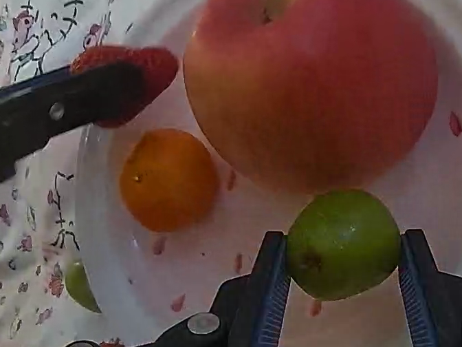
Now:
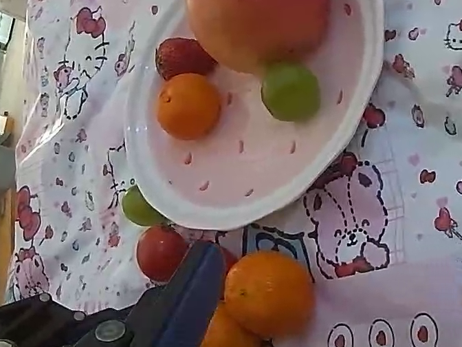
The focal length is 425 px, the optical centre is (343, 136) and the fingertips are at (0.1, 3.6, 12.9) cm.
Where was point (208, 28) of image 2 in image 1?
[219, 120]
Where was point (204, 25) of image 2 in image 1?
[213, 113]
